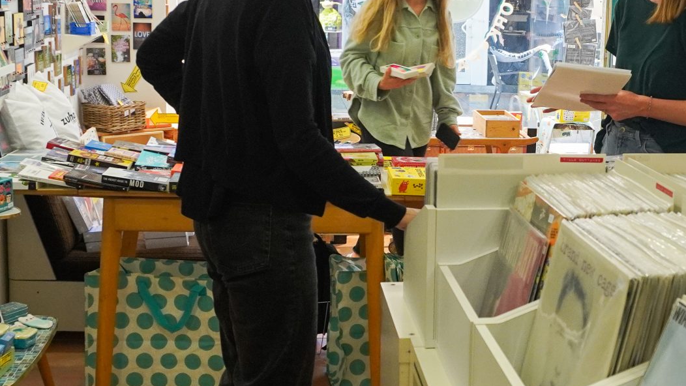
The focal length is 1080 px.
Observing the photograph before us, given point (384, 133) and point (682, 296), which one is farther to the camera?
point (384, 133)

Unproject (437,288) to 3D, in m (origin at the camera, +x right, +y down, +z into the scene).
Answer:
(0.17, 0.17, 1.96)

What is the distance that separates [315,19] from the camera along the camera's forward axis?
233cm

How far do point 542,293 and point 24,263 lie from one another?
3.25 metres

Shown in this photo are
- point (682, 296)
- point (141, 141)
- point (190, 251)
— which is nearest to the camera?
point (682, 296)

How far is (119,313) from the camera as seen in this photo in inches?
156

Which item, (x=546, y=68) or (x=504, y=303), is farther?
(x=546, y=68)

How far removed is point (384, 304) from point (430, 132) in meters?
2.13

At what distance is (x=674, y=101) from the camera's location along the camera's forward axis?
9.21ft

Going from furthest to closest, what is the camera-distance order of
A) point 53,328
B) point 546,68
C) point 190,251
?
point 546,68 → point 190,251 → point 53,328

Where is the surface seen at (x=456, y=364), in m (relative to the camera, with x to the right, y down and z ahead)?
(0.19, 0.28, 1.78)

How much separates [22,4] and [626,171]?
3232mm

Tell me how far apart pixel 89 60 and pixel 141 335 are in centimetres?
313

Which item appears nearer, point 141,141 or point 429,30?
point 429,30

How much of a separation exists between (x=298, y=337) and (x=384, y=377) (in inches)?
10.3

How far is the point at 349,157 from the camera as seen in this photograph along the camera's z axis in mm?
3901

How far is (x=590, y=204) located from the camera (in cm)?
178

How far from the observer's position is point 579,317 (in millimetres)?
1489

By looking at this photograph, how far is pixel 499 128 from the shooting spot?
18.7ft

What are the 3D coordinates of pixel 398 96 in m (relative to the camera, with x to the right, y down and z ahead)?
(0.23, -0.39, 4.37)

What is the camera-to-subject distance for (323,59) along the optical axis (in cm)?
235

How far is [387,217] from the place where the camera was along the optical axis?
7.33 ft

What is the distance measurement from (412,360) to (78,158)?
2144 mm
